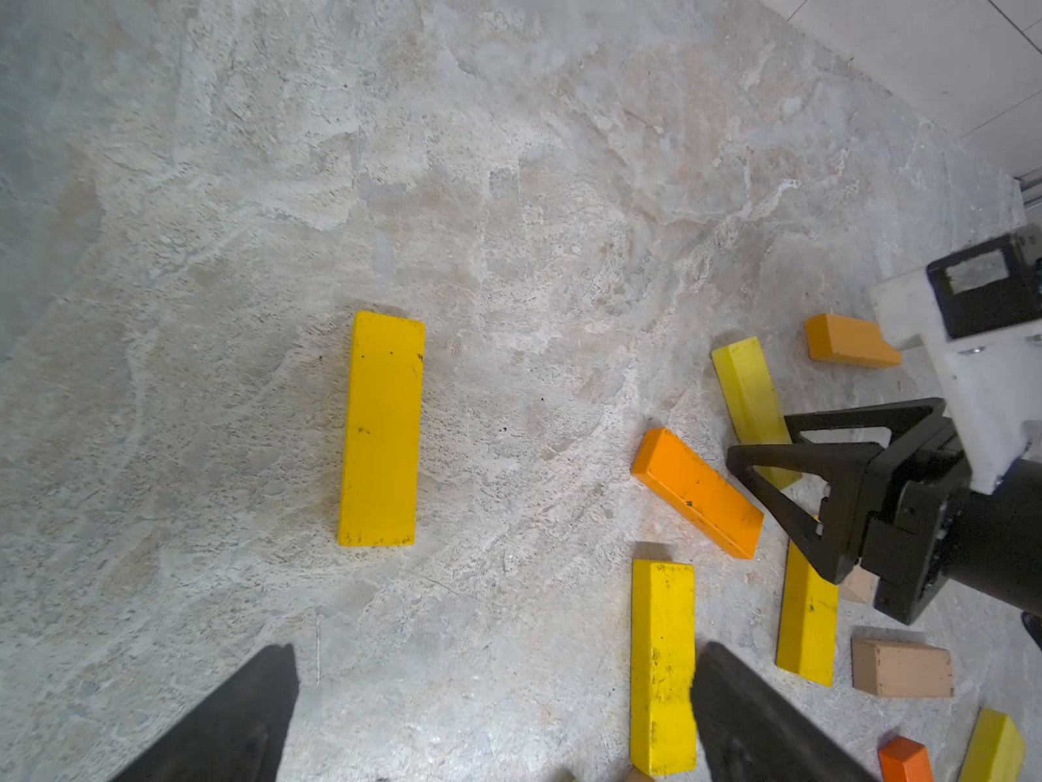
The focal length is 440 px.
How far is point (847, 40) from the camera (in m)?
0.413
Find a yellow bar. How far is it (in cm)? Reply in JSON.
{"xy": [808, 607], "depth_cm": 25.3}
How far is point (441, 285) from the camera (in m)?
0.209
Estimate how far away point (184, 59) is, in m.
0.180
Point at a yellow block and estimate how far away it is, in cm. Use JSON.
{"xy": [387, 346], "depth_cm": 18.0}
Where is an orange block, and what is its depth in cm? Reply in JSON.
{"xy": [669, 468], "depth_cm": 22.8}
